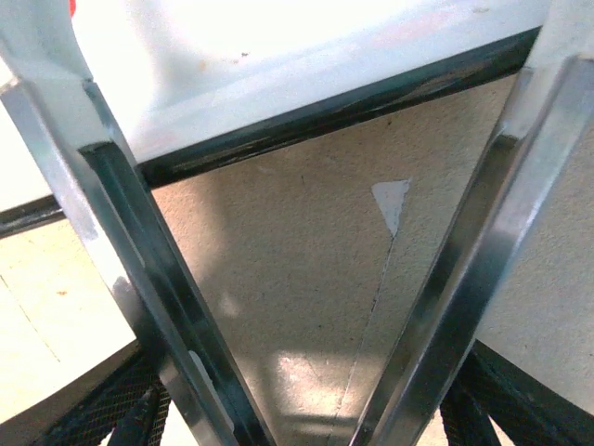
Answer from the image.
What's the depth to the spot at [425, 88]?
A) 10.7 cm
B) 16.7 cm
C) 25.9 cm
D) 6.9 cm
D) 6.9 cm
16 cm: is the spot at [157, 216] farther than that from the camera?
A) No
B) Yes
A) No
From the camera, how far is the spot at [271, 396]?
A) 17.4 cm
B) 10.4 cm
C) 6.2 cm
B) 10.4 cm
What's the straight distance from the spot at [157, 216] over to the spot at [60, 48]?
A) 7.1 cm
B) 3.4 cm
B) 3.4 cm
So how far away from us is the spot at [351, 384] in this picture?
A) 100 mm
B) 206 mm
A) 100 mm
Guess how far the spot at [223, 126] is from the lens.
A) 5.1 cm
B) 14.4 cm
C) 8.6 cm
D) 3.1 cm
C) 8.6 cm
